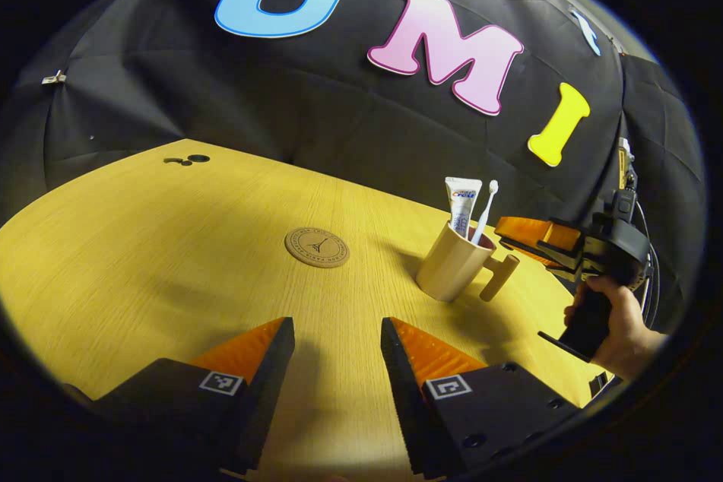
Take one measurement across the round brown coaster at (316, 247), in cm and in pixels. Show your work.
True span ≈ 9.1 cm
Edges: (285, 238), (348, 257)
Span in the image = √((348 − 285)² + (257 − 238)²) = 66 px
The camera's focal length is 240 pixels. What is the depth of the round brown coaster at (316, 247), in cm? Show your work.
Depth = focal length × true span / span in the image = 240 × 9.1 / 66 = 33.1 cm
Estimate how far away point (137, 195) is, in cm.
27.7
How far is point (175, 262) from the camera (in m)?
0.21
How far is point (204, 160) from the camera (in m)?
0.47
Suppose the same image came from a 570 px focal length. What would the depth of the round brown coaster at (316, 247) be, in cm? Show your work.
Depth = focal length × true span / span in the image = 570 × 9.1 / 66 = 78.6 cm
